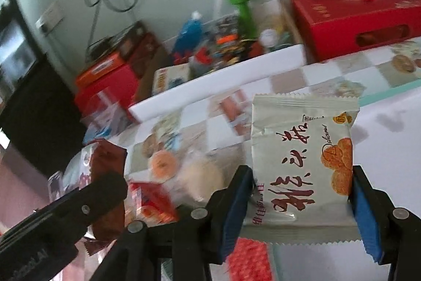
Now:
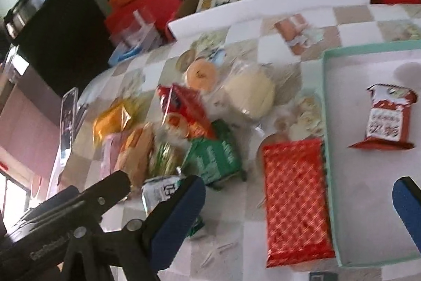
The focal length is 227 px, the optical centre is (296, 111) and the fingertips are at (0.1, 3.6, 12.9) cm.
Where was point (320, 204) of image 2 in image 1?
[268, 267]
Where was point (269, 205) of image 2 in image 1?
[231, 270]
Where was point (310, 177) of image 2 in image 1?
[258, 247]
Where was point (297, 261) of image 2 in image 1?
out of view
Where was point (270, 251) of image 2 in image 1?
out of view
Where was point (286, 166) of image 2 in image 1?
[239, 240]
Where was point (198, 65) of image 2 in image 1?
[158, 156]
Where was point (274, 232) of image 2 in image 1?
out of view
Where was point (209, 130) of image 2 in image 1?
[175, 215]
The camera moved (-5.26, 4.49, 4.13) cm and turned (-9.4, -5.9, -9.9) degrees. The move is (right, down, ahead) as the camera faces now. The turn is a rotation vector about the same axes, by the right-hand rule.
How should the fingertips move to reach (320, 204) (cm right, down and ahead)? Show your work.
In image 1: (268, 267)
Lens distortion: too large to triangulate
Estimated depth ≈ 18.3 cm
Right of the camera ≈ 2.0 cm
Down from the camera ≈ 8.0 cm
Offset = (right, down, depth) - fingertips = (2.0, 8.0, 18.3) - (0.1, 3.6, 12.9) = (1.9, 4.4, 5.4) cm
If I closed now, would that point be between the fingertips? no
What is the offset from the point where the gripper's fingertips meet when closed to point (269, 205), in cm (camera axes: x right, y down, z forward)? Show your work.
In image 1: (231, 270)
Lens distortion: too large to triangulate
Estimated depth ≈ 19.0 cm
Right of the camera ≈ -2.5 cm
Down from the camera ≈ 8.4 cm
Offset = (right, down, depth) - fingertips = (-2.5, 8.4, 19.0) - (0.1, 3.6, 12.9) = (-2.6, 4.8, 6.1) cm
If I closed now, would that point be between the fingertips? no
